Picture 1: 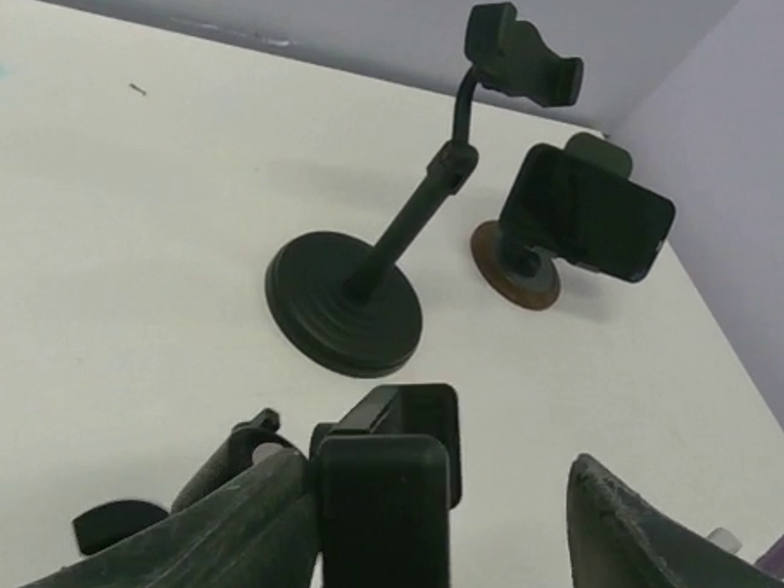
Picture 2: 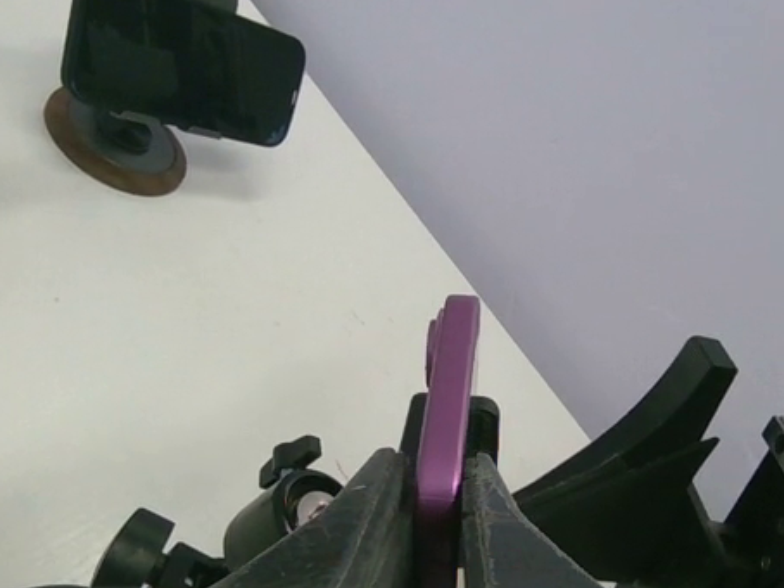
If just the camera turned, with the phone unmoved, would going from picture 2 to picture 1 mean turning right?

No.

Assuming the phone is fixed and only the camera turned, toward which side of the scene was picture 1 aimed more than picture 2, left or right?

Left.

